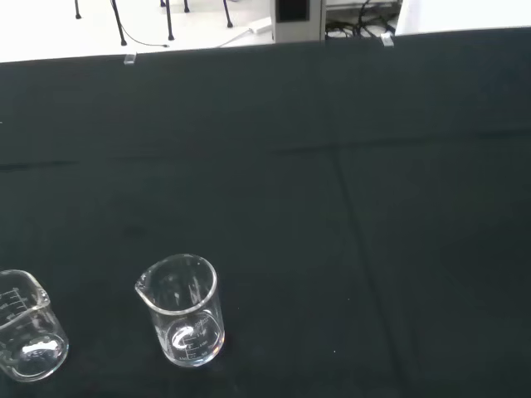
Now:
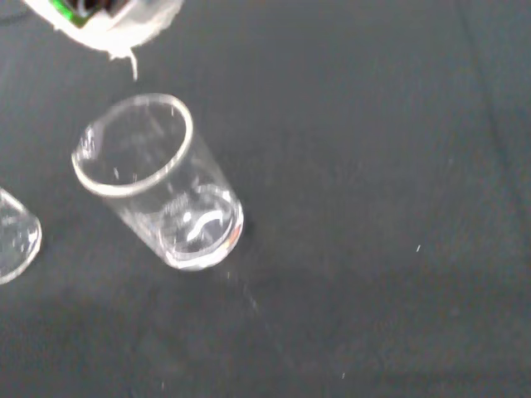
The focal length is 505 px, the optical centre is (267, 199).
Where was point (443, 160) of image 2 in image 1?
[346, 299]
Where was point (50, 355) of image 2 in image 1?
out of view
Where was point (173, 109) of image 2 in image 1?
[200, 263]
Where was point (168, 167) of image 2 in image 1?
[207, 299]
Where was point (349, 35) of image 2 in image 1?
[283, 212]
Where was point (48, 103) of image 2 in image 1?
[57, 240]
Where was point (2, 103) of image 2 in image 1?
[13, 237]
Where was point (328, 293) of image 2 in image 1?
[285, 382]
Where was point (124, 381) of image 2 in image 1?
out of view
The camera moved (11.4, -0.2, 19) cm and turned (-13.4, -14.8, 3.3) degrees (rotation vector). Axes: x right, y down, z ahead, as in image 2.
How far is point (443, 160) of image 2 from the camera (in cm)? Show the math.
In image 1: (346, 299)
Lens distortion: small
Corrected for the turn = (346, 299) rotated by (13.4, 14.8, -3.3) degrees = (489, 173)
Shift in x = 489 - 443 = 46 px
Pixels from centre = 489 - 267 = 222 px
Depth = (focal length · move right - pixels from centre · move ahead) / shift = (505 · 11.4 - 222 · 19) / 46 = (5757 - 4218) / 46 = 1539 / 46 = 33.5 cm
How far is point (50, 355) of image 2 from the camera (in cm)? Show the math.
In image 1: out of view, so can't triangulate
Depth by eye ≈ 32.2 cm
